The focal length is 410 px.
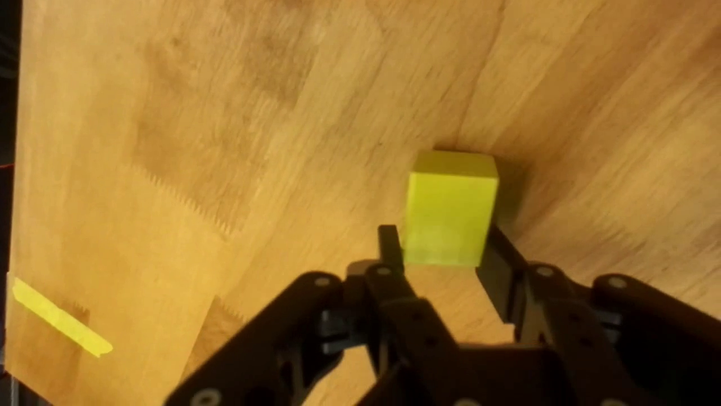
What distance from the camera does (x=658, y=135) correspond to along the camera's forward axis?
137 millimetres

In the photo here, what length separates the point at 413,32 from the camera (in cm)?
15.0

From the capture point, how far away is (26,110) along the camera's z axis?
229 mm

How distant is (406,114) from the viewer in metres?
0.162

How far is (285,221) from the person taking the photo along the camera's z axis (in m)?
0.201

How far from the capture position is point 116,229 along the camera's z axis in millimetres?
243

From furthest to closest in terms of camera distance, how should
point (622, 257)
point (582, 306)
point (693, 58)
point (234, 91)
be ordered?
point (234, 91)
point (622, 257)
point (693, 58)
point (582, 306)

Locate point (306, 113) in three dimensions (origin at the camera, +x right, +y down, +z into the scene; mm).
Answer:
(-24, -39, 175)

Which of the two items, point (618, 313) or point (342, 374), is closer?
point (618, 313)

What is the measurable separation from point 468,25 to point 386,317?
0.344 feet

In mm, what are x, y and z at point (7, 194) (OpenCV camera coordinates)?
(-527, -17, 614)

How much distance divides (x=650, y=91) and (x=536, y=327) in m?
0.088

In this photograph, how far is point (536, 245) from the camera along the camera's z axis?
0.542 feet

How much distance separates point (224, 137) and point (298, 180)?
1.61 inches

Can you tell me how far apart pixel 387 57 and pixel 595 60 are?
70mm

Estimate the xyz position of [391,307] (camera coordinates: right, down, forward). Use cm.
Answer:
(0.7, 2.5, 10.1)

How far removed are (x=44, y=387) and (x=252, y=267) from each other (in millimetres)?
273

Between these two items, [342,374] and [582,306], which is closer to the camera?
[582,306]

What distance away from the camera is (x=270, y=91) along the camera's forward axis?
0.177 meters

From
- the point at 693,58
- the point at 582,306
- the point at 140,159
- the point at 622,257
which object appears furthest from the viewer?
the point at 140,159

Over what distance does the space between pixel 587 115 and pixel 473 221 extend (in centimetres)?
5.4

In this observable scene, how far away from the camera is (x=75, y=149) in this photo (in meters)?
0.228
